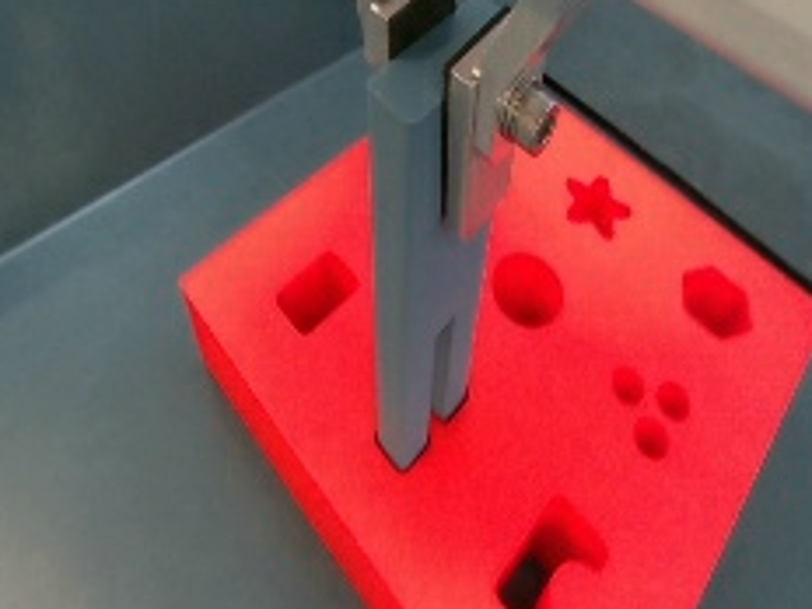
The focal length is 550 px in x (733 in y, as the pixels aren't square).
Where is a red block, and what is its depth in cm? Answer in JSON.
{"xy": [561, 418], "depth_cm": 23.2}
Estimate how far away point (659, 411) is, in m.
0.236
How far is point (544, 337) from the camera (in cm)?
25.2
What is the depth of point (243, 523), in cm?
25.1
